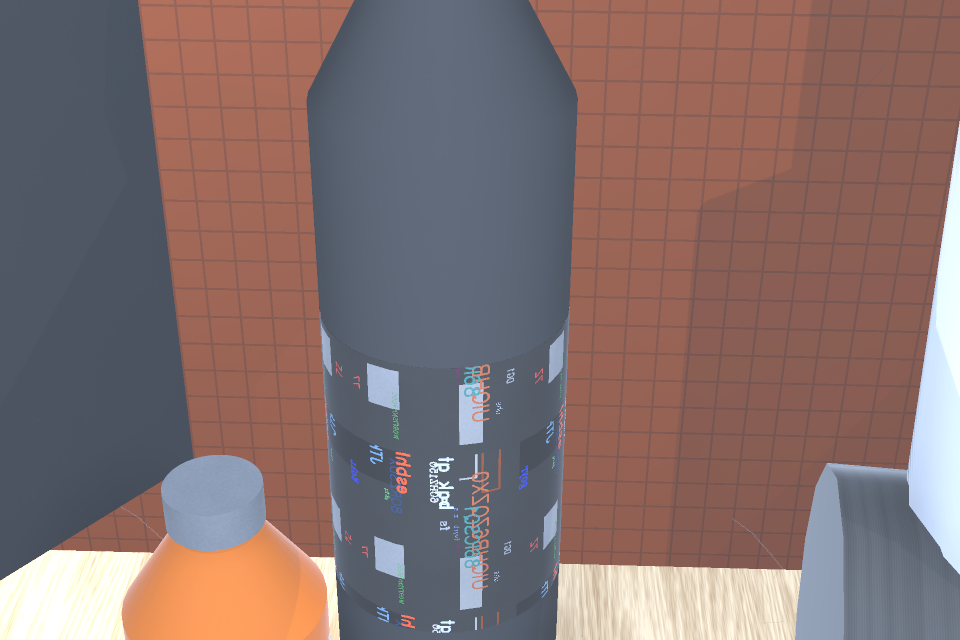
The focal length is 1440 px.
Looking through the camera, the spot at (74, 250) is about 43.5 cm away.
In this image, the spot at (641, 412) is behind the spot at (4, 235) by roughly 26.4 cm.
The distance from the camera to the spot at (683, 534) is 71.2 cm.
